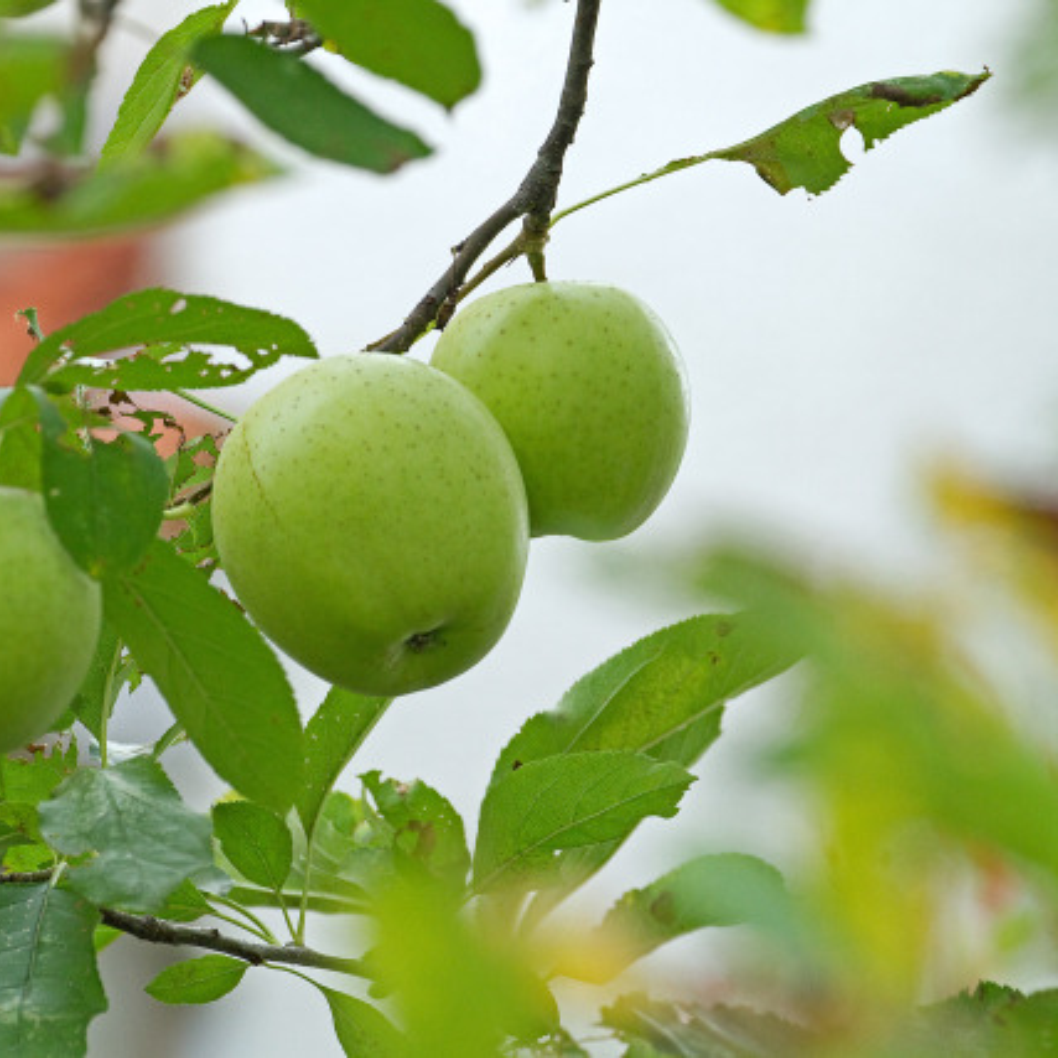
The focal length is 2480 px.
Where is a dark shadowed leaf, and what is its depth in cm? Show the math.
Position in the image: (211, 675)
Endpoints: (139, 566), (293, 796)
Apparent size = sqrt((293 - 139)^2 + (796 - 566)^2) = 277 px
Real size: about 6.5 cm
Depth = focal length * real size / apparent size = 2480 * 6.5 / 277 = 58.2 cm
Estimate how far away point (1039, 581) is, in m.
0.319
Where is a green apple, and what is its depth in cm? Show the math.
Position in the image: (372, 524)
Endpoints: (306, 367), (439, 682)
Apparent size = sqrt((439 - 306)^2 + (682 - 367)^2) = 342 px
Real size: about 8.3 cm
Depth = focal length * real size / apparent size = 2480 * 8.3 / 342 = 60.2 cm
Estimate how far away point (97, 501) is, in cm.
52.9
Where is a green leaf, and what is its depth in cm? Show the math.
Position in the image: (164, 343)
Endpoints: (28, 358), (308, 335)
Apparent size = sqrt((308 - 28)^2 + (358 - 335)^2) = 281 px
Real size: about 6.5 cm
Depth = focal length * real size / apparent size = 2480 * 6.5 / 281 = 57.4 cm
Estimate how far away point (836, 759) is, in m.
0.301
